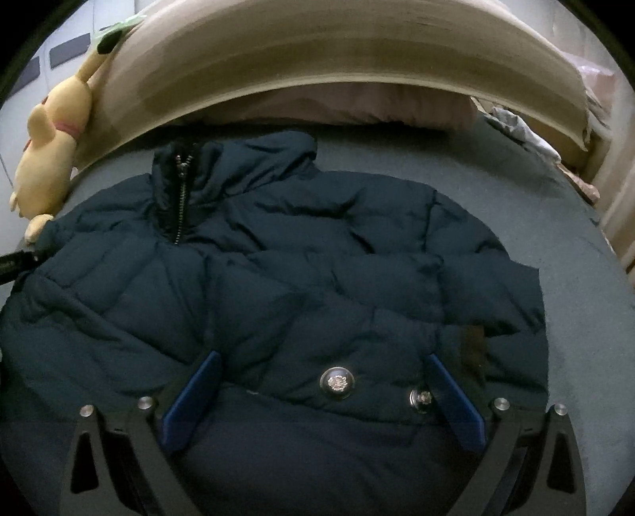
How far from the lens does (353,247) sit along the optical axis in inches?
5.60

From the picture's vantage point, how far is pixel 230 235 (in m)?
0.148

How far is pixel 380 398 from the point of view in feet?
0.283

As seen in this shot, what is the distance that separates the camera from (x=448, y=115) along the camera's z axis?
12.23 inches

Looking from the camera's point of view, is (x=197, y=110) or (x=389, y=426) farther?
(x=197, y=110)

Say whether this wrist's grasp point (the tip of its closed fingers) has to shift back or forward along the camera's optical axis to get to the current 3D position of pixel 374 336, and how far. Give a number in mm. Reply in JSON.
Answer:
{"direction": "back", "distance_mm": 28}

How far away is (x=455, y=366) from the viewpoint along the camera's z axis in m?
0.084

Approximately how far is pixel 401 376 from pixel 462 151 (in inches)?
16.29

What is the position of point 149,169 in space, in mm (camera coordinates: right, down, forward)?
(-243, -154, 256)

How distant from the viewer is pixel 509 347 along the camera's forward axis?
9.4 centimetres

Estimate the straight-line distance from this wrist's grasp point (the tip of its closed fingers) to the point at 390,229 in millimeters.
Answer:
81

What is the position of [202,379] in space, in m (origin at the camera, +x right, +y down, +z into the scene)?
(-0.047, 0.041, 0.083)

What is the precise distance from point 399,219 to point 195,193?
0.489 feet

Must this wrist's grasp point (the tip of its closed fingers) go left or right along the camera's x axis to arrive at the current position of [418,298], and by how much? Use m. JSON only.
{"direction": "right", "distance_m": 0.047}

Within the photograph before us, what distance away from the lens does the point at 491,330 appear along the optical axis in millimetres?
101

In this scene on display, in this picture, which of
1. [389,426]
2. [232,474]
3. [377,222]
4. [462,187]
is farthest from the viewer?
[462,187]

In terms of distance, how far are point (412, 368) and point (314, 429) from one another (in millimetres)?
48

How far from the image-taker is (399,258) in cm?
12.7

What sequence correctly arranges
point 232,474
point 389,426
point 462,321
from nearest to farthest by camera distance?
point 232,474 < point 389,426 < point 462,321

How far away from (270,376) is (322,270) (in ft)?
0.187

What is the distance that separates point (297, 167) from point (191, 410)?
0.611 feet

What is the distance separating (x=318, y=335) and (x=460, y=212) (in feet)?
0.445

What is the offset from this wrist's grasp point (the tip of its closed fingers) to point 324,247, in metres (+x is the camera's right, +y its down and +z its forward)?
(0.002, -0.054, 0.009)

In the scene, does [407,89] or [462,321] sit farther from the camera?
[407,89]

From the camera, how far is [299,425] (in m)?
0.081

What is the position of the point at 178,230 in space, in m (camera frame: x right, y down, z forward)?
(-0.106, -0.036, 0.157)

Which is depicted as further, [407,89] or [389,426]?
[407,89]
